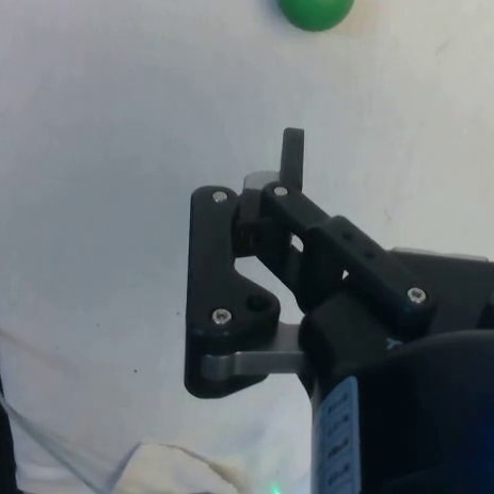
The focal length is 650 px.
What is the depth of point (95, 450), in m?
0.659
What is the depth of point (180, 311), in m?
0.542
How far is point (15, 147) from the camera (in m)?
0.449
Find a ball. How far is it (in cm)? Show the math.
Location: (316, 2)
Opposite edges: (277, 6), (351, 6)
Apparent span = 351 - 277 = 74 px
True span ≈ 4.0 cm
Distance from the camera = focal length · true span / apparent span = 650 · 4.0 / 74 = 35.1 cm
